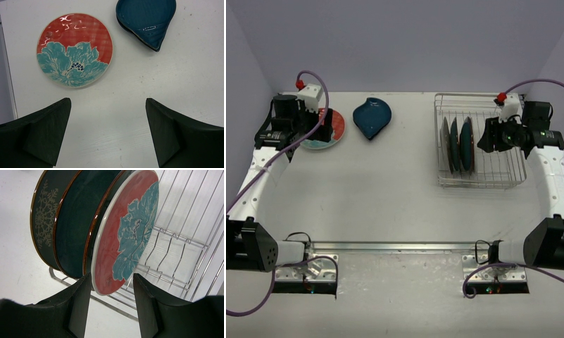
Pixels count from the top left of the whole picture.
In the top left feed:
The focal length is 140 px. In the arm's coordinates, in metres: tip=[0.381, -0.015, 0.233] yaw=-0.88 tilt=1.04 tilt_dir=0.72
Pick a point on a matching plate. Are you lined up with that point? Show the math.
Matching plate: at (74, 50)
Spot straight below the gripper: (115, 104)
Gap right in the image ≈ -0.113 m
Gap up in the image ≈ 0.153 m
Image right, in the arm's axes = (cos(yaw), sin(yaw)) = (cos(-0.88), sin(-0.88)) = (0.637, -0.771)
Image up, in the arm's axes = (-sin(yaw), cos(yaw)) = (0.771, 0.637)
Move = gap right × image right + gap up × image up = -0.113 × (0.637, -0.771) + 0.153 × (0.771, 0.637) = (0.046, 0.185) m
Target = tip + move = (0.381, -0.015) + (0.046, 0.185) = (0.427, 0.170) m
Distance to move = √(0.046² + 0.185²) = 0.191 m
Lined up (within 0.02 m)? 0.191 ≥ 0.02, so no
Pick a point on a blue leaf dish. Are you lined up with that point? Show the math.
Blue leaf dish: at (146, 21)
Spot straight below the gripper: (115, 104)
Gap right in the image ≈ 0.090 m
Gap up in the image ≈ 0.219 m
Image right, in the arm's axes = (cos(yaw), sin(yaw)) = (cos(-0.88), sin(-0.88)) = (0.637, -0.771)
Image up, in the arm's axes = (-sin(yaw), cos(yaw)) = (0.771, 0.637)
Move = gap right × image right + gap up × image up = 0.090 × (0.637, -0.771) + 0.219 × (0.771, 0.637) = (0.226, 0.070) m
Target = tip + move = (0.381, -0.015) + (0.226, 0.070) = (0.607, 0.055) m
Distance to move = √(0.226² + 0.070²) = 0.237 m
Lined up (within 0.02 m)? 0.237 ≥ 0.02, so no
